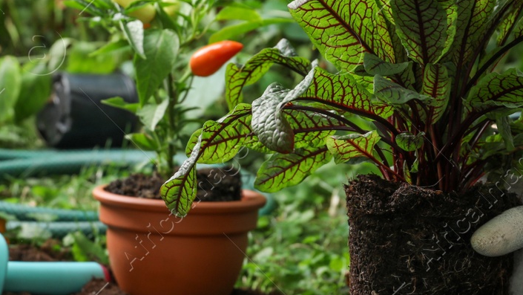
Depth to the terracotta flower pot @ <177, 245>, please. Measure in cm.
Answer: 104.2
